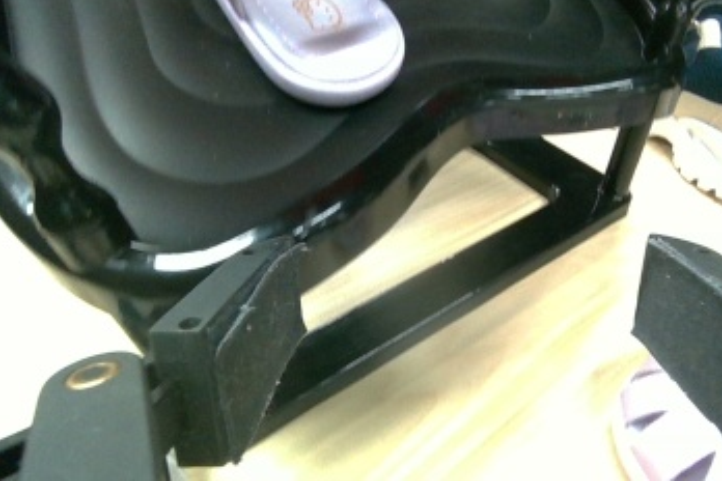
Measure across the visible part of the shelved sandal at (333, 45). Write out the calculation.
Real size ≈ 5.4 cm
Endpoints: (245, 45), (403, 45)
Size in pixels = 403 − 245 = 158 px
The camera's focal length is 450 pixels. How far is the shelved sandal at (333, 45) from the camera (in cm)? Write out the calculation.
Depth = focal length × real size ÷ size in pixels = 450 × 5.4 ÷ 158 = 15.4 cm
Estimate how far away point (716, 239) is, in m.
0.270
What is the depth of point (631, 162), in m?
0.263
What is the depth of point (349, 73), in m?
0.153
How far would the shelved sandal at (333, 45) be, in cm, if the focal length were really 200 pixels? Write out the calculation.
Depth = focal length × real size ÷ size in pixels = 200 × 5.4 ÷ 158 = 6.8 cm
